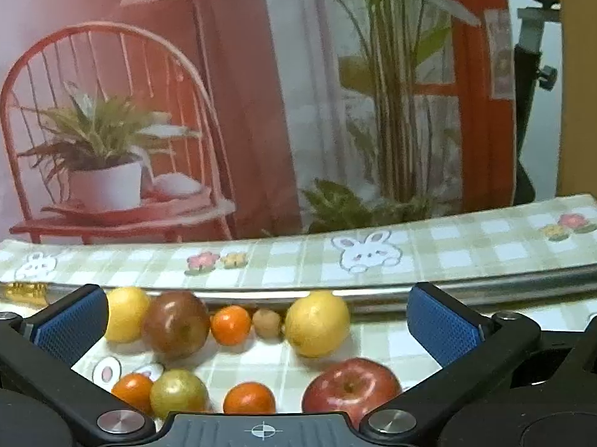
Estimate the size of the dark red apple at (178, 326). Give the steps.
Real size ≈ 6.0 cm
Opposite edges: (153, 301), (200, 348)
Apparent size = √((200 − 153)² + (348 − 301)²) = 66 px
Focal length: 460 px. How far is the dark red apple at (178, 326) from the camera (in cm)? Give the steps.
Depth = focal length × real size / apparent size = 460 × 6.0 / 66 = 41.8 cm
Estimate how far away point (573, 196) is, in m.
0.530
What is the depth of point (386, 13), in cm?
64.9
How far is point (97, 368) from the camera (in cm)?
40.4
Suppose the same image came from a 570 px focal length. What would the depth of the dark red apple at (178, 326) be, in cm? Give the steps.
Depth = focal length × real size / apparent size = 570 × 6.0 / 66 = 51.8 cm
